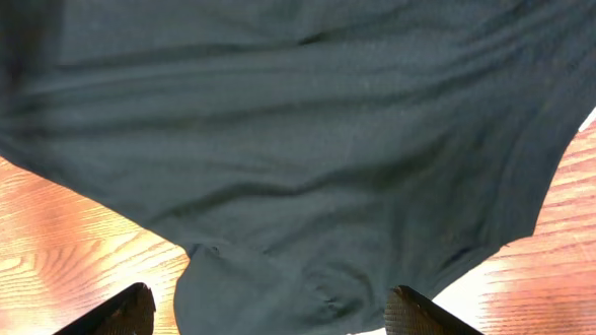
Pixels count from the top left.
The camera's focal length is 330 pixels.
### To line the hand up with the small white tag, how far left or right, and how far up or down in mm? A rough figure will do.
right: 188 and up: 24

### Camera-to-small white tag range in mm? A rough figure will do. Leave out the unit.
191

